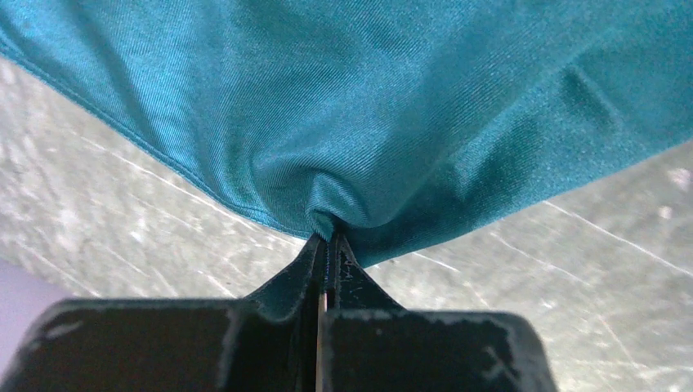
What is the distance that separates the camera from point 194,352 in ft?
0.10

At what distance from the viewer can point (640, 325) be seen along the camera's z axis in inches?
5.43

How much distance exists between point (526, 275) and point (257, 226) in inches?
4.51

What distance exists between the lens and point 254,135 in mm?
125

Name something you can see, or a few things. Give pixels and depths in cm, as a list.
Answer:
- napkin (368, 105): 10.7 cm

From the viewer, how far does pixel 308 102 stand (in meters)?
0.11

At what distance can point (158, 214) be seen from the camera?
174mm

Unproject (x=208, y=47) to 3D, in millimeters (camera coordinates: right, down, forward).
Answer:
(-43, -48, 111)

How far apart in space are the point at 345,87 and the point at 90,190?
0.15 metres

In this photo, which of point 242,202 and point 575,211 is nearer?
point 575,211

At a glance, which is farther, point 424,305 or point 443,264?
point 424,305

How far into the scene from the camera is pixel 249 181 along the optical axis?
5.37 inches

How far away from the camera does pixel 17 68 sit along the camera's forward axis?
0.14m

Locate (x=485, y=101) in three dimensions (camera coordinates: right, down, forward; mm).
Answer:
(38, -26, 96)

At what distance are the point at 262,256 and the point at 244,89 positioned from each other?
88mm

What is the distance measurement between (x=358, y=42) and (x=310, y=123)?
1.22 inches

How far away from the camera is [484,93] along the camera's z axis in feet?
0.31

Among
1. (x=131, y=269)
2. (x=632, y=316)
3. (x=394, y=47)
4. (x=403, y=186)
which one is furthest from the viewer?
(x=131, y=269)
